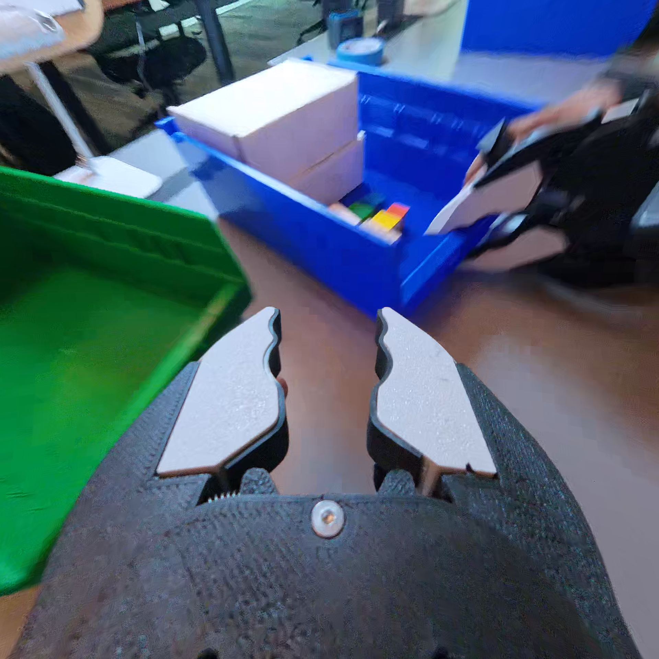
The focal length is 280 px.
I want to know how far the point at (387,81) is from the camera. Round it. 29 cm
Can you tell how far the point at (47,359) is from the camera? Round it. 25 cm
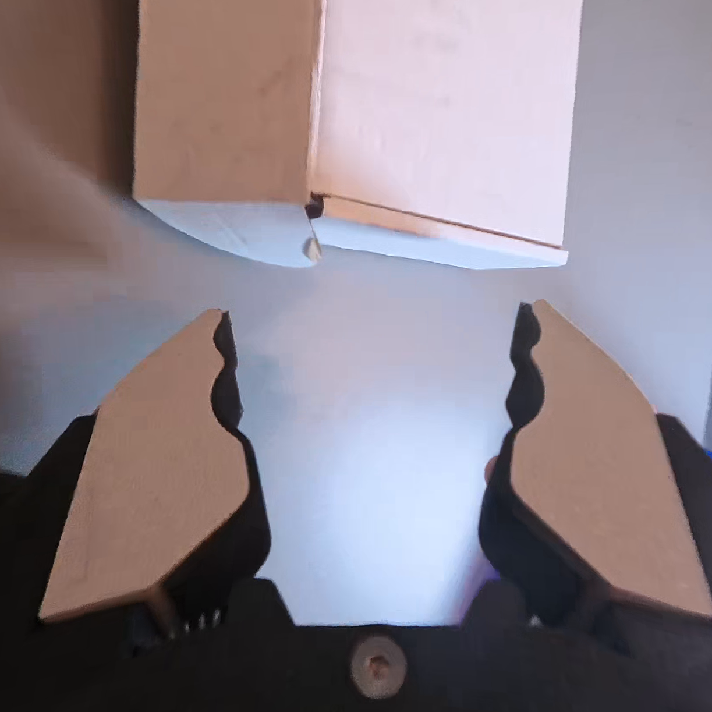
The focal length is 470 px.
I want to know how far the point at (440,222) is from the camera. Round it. 14 cm
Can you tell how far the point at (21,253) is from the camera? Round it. 13 cm
